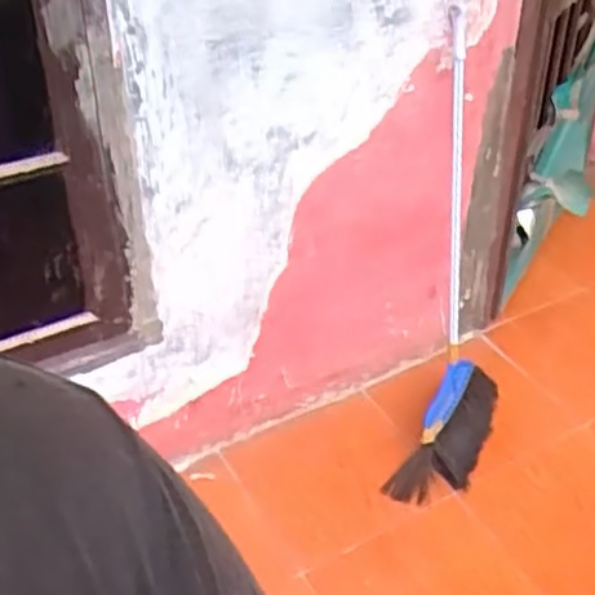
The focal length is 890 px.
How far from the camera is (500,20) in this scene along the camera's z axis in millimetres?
1678

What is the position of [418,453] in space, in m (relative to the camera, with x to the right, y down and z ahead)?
(0.266, 0.341, 1.934)

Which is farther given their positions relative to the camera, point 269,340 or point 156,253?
point 269,340

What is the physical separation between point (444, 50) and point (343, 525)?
3.238 ft

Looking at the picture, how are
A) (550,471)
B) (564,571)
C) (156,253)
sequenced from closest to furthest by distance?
(156,253), (564,571), (550,471)

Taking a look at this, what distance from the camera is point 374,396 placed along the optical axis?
2072 millimetres

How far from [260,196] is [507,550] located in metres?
0.887

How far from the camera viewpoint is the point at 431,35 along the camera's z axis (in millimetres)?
1596

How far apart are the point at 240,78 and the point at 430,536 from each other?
3.349ft

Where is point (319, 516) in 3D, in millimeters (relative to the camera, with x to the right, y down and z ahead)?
(48, 464, 1900)

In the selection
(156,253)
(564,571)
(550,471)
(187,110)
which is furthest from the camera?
(550,471)

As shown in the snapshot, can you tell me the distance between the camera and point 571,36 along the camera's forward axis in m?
1.961

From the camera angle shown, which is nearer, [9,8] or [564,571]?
[9,8]

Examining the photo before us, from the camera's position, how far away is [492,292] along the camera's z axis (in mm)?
2174

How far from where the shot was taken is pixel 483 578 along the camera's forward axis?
5.807 ft

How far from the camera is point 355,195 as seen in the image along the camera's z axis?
1703 millimetres

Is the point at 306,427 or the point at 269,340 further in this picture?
the point at 306,427

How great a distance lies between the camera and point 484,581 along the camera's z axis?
5.790ft

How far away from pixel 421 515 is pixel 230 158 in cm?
88.1

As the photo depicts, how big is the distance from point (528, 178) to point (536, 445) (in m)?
0.617

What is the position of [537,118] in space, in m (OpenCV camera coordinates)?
(0.529, -0.396, 1.914)

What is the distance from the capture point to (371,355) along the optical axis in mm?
2037

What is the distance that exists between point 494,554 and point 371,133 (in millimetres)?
890
